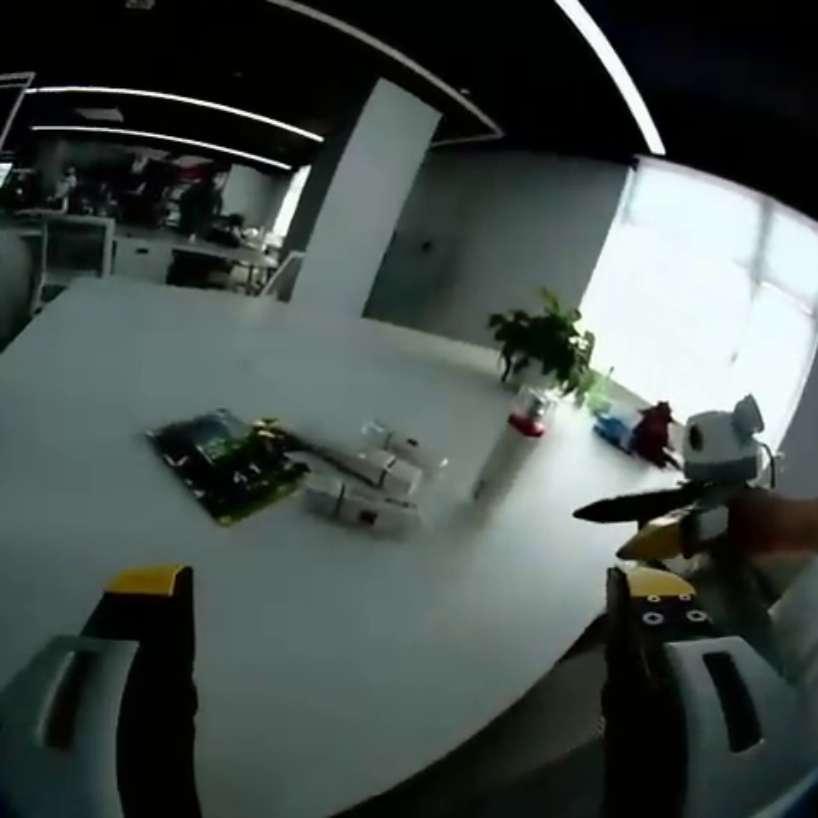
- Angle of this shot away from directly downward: 69 degrees
